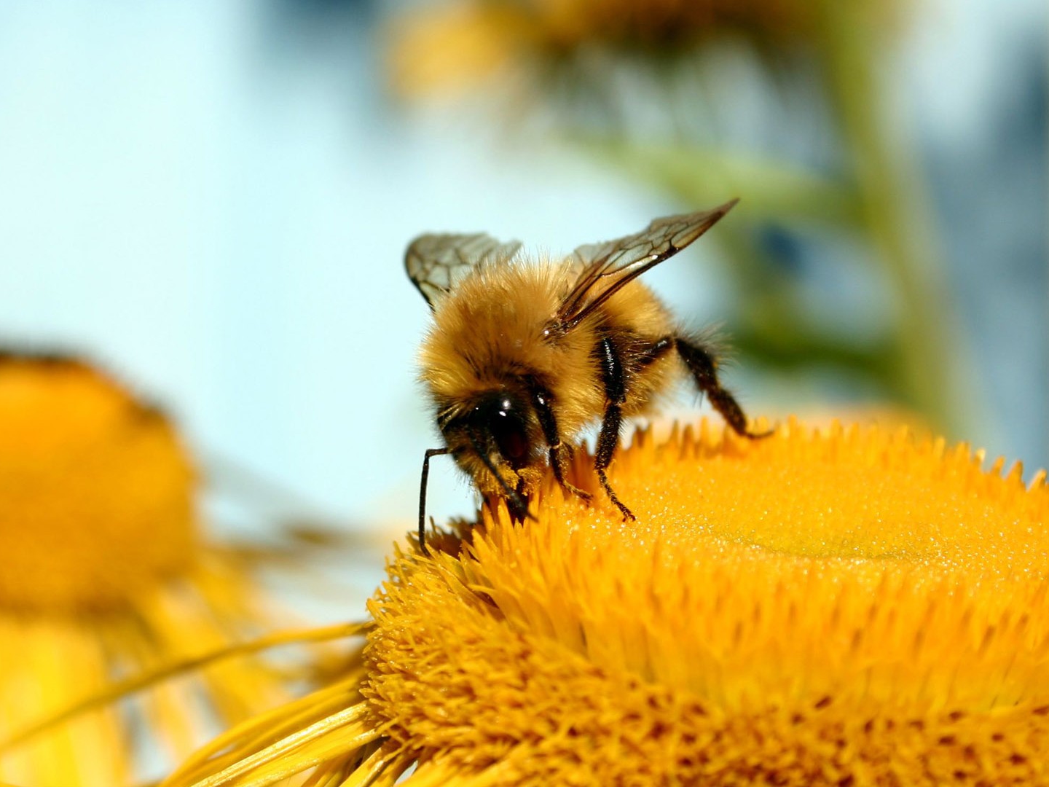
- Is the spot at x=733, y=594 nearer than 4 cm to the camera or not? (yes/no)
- no
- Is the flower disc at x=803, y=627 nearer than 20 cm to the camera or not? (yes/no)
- yes
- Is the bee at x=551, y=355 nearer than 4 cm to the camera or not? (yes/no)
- no
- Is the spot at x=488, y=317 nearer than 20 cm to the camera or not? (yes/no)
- yes
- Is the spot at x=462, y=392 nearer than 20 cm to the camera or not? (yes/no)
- yes
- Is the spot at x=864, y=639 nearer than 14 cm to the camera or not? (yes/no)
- yes
